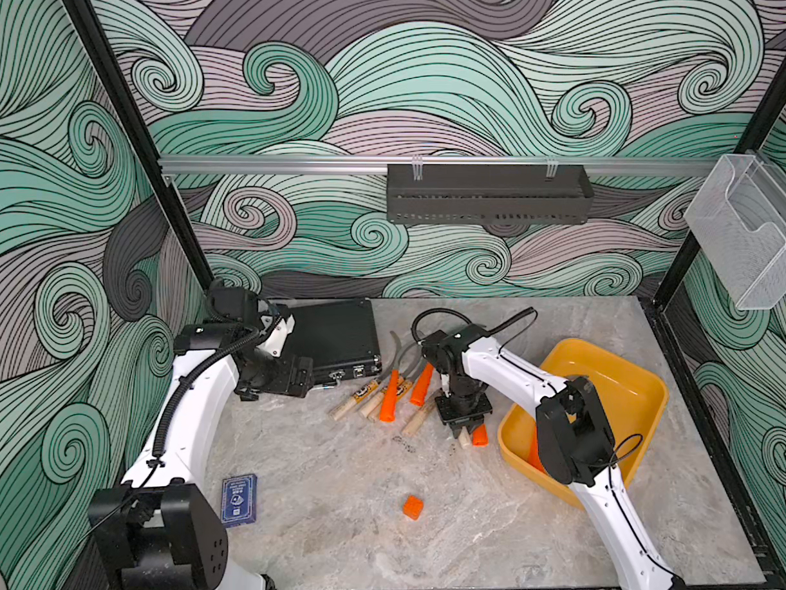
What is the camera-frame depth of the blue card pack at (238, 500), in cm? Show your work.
Actual size ≈ 10.0 cm
Opposite edges: (238, 473), (238, 527)
Apparent size = 527 - 473 = 54 px
Focal length ≈ 470 px
Depth = focal length × actual size / apparent size = 470 × 10.0 / 54 = 87.0 cm
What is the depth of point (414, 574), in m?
0.81
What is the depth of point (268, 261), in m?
1.18
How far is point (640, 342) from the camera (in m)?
1.15
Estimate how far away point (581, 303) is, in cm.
124.0
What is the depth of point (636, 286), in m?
1.25
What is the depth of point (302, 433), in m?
0.99
